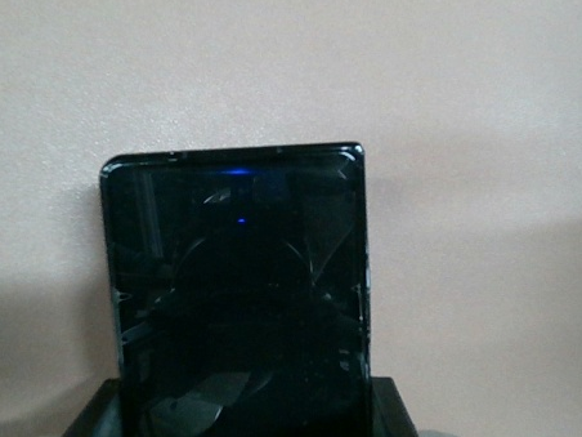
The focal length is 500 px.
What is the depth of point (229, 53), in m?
0.185
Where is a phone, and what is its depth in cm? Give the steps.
Position in the image: (236, 246)
Opposite edges: (118, 335), (369, 325)
Size in pixels = √((369 − 118)² + (335 − 325)²) = 251 px
Real size ≈ 6.8 cm
Depth = focal length × real size ÷ size in pixels = 500 × 6.8 ÷ 251 = 13.5 cm
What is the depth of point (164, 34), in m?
0.176
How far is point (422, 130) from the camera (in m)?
0.213
